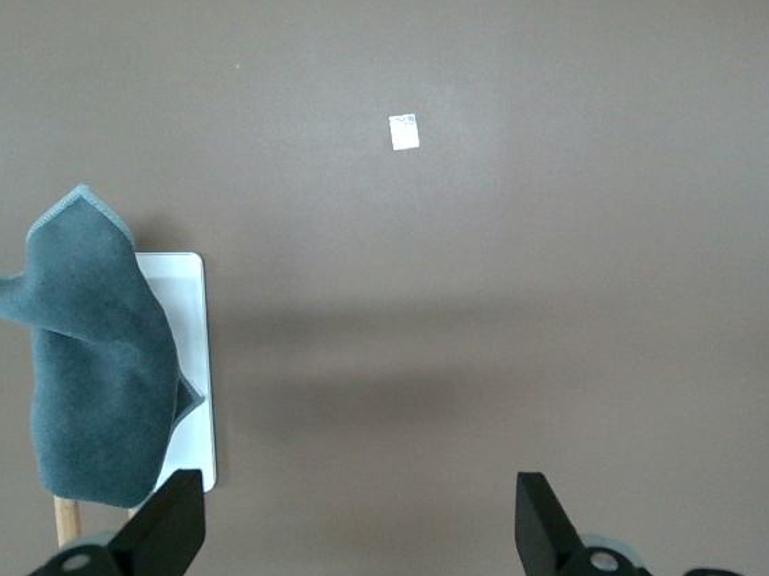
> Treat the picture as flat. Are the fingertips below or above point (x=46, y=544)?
above
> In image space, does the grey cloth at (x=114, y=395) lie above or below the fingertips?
above
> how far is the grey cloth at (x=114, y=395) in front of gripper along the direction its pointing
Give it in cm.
19.7 cm
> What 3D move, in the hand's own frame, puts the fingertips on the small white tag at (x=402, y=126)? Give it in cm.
1.5 cm to the right, then 17.6 cm up, then 33.9 cm forward
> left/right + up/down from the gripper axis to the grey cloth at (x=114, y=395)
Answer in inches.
7.3 in to the left, then 1.3 in down
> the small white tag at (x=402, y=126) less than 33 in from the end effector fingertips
yes
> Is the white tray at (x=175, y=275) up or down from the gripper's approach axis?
up
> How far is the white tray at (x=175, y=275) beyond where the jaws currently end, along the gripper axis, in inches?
13.3 in
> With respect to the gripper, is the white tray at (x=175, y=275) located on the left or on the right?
left
